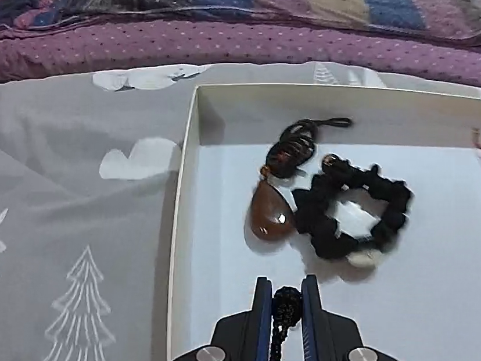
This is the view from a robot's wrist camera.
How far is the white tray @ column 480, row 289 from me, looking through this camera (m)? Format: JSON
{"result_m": 0.188}
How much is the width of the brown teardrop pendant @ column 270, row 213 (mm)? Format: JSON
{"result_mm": 28}
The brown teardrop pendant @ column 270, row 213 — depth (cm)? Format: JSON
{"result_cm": 19.6}
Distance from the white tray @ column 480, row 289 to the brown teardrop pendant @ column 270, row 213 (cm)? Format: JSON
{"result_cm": 13.3}
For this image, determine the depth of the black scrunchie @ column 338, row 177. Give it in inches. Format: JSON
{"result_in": 8.1}
